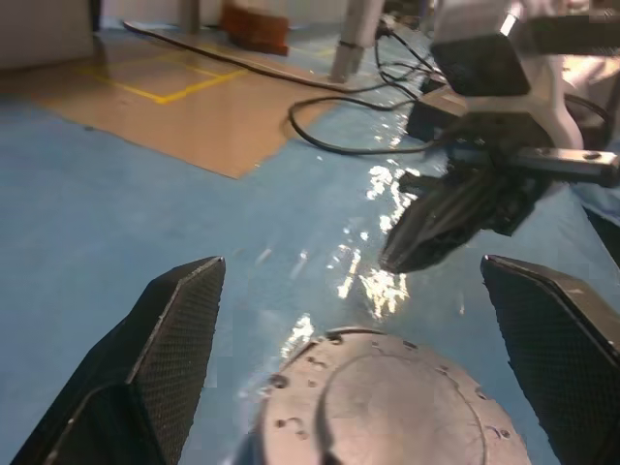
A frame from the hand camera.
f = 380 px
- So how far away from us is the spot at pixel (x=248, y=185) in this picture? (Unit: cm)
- 32.2 centimeters
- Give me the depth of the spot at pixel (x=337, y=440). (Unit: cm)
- 12.4 centimeters
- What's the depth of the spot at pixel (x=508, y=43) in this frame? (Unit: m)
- 0.155 meters
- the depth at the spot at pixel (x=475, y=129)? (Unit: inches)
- 7.5 inches
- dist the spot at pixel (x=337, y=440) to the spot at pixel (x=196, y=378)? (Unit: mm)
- 63 millimeters
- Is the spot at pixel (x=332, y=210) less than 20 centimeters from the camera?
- no
